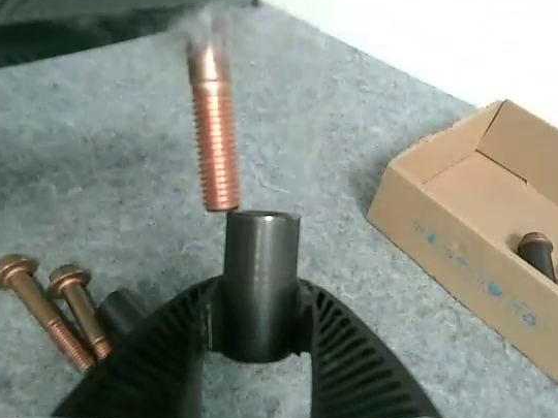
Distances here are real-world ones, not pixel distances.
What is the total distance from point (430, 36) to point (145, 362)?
17.58 inches

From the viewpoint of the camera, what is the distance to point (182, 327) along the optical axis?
0.103m

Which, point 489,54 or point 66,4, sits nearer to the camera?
point 66,4

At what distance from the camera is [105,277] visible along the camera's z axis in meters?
0.255

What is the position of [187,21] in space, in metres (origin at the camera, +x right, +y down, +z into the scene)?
(-0.019, -0.040, 0.099)

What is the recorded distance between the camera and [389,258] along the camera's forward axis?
29.6 centimetres

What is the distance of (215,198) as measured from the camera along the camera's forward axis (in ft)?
0.363

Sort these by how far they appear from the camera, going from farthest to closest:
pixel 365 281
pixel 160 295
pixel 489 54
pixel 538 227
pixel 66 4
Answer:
pixel 489 54 → pixel 538 227 → pixel 365 281 → pixel 160 295 → pixel 66 4

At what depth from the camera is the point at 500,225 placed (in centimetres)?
33.4

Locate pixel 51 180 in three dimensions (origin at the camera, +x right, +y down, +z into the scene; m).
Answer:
(-0.143, -0.018, 0.296)

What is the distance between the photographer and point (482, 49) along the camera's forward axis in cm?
43.1

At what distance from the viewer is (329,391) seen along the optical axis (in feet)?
0.289

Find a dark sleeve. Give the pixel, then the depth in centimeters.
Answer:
(261, 264), 11.4 centimeters

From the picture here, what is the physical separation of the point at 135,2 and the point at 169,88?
1.042ft

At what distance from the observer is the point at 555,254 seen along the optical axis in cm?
32.2

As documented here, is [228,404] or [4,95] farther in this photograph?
[4,95]

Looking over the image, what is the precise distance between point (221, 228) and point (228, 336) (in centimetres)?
17.6

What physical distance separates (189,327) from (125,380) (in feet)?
0.066
